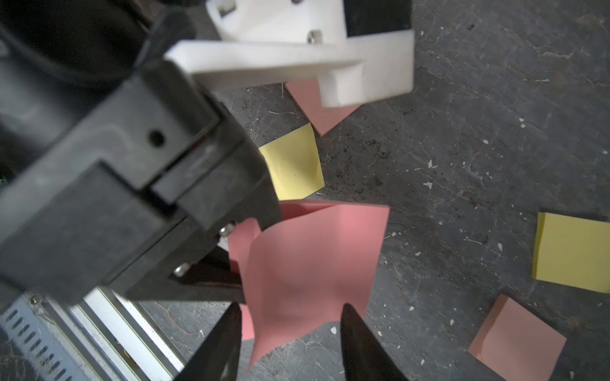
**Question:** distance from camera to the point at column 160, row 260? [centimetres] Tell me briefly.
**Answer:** Depth: 7.1 cm.

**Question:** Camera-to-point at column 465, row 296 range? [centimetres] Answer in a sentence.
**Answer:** It's roughly 26.4 cm from the lens.

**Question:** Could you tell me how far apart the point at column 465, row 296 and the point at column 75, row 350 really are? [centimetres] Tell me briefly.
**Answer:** About 47.4 cm, straight-line.

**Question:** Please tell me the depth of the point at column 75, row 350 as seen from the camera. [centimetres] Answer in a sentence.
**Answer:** The point at column 75, row 350 sits about 25.2 cm away.

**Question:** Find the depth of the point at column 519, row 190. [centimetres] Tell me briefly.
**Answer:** Looks like 26.9 cm.

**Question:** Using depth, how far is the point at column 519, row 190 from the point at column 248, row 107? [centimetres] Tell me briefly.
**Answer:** Estimated: 35.5 cm.

